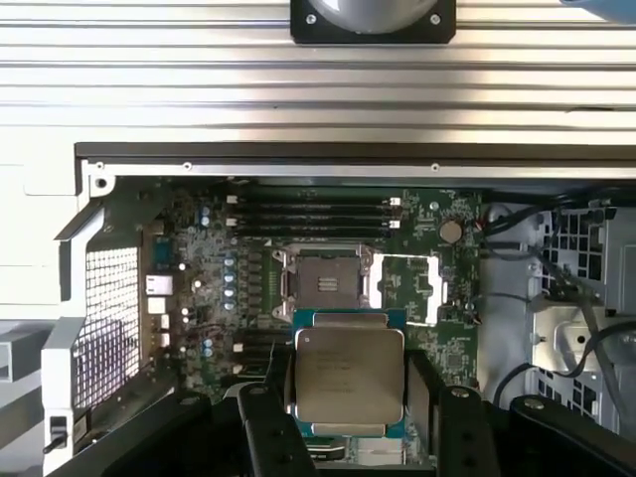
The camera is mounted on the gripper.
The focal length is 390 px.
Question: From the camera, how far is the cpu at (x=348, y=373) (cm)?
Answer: The distance between the lens and the cpu at (x=348, y=373) is 15.6 centimetres.

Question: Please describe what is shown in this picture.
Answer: A black gripper holds a computer processor above a green motherboard inside an open computer case, with black cables to the right and a ridged metallic surface at the top.

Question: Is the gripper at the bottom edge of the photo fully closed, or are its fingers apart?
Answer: Its fingers are apart.

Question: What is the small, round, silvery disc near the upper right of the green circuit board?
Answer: It appears to be a coin-cell battery.

